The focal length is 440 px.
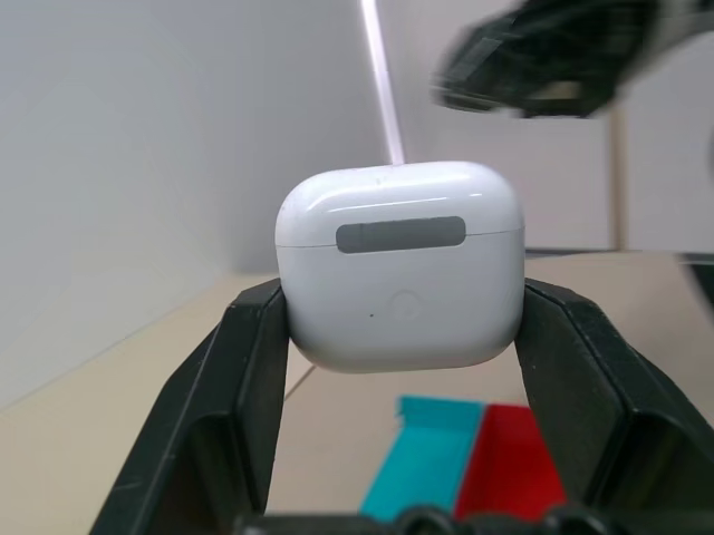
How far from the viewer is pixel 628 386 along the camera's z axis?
61 mm

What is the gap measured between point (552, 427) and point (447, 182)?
1.89 inches

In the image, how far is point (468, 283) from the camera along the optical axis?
0.09 metres

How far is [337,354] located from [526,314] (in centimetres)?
4.0

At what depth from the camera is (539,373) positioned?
0.08 m

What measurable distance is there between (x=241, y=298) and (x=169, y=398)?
28 millimetres

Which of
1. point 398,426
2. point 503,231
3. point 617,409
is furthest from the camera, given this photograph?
point 398,426

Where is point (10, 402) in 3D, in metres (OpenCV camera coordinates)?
(-0.472, 0.183, 0.586)

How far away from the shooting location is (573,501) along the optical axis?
6.9cm

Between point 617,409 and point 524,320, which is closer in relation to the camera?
point 617,409

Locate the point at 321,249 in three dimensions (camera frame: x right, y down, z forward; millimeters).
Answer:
(-7, -4, 85)

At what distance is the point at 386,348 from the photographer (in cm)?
8.8

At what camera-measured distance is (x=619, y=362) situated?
0.06 meters

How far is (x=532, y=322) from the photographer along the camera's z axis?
0.09 meters

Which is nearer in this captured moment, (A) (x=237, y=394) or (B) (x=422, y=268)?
(A) (x=237, y=394)

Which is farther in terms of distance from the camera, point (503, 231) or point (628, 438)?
point (503, 231)

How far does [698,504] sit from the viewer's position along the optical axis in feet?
0.18

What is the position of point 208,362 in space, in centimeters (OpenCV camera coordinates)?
(-2.3, 1.4, 6.6)

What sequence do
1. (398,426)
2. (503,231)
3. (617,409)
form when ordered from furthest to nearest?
(398,426)
(503,231)
(617,409)

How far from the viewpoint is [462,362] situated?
0.09 metres

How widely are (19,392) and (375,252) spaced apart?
0.72m
